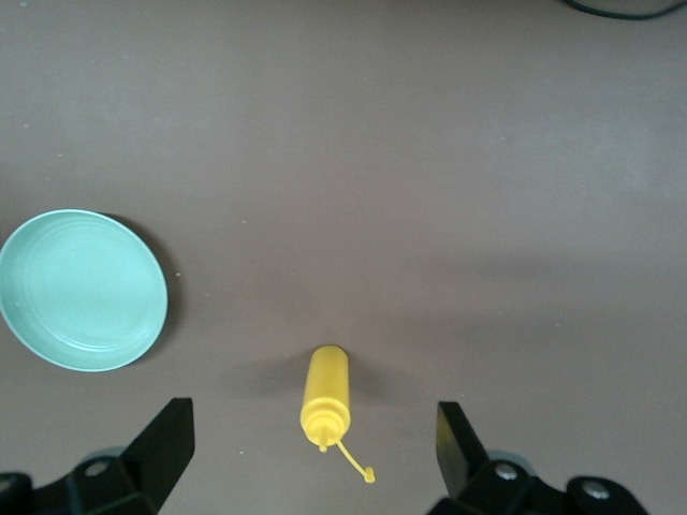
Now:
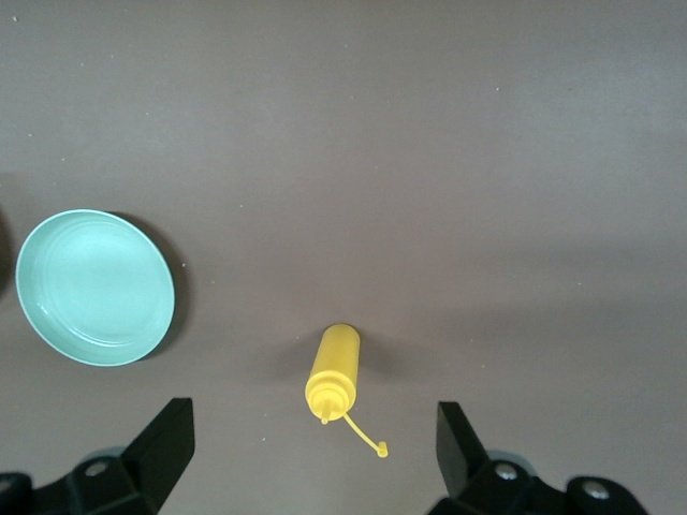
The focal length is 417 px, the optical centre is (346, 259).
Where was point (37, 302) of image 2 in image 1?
[16, 301]
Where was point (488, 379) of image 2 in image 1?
[466, 407]
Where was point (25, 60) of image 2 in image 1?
[29, 49]
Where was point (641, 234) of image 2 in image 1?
[616, 284]
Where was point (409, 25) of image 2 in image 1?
[427, 67]
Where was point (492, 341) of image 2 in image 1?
[473, 372]
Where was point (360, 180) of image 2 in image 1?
[364, 209]
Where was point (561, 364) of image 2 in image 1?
[534, 397]
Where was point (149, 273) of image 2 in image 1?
[141, 279]
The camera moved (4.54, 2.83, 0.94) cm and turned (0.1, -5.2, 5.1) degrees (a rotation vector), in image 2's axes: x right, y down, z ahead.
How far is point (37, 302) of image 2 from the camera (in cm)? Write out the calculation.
Match in image 1: (16, 301)
Lens distortion: small
With the camera's turn undone = (16, 301) rotated by (-0.1, 5.2, -5.1) degrees = (78, 325)
Parallax in x = 78 - 37 = 41 px
Pixels from centre = 78 - 346 = -268 px
Depth = (focal length * move right - pixels from centre * move ahead) / parallax = (417 * 4.54 - (-268) * 0.94) / 41 = (1893.18 - (-251.92)) / 41 = 2145.1 / 41 = 52.3 cm
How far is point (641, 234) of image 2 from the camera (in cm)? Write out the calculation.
Match in image 1: (616, 284)
Lens distortion: small
With the camera's turn undone = (616, 284) rotated by (-0.1, 5.2, -5.1) degrees = (675, 259)
Parallax in x = 675 - 641 = 34 px
Pixels from centre = 675 - 346 = 329 px
Depth = (focal length * move right - pixels from centre * move ahead) / parallax = (417 * 4.54 - 329 * 0.94) / 34 = (1893.18 - 309.26) / 34 = 1583.92 / 34 = 46.6 cm
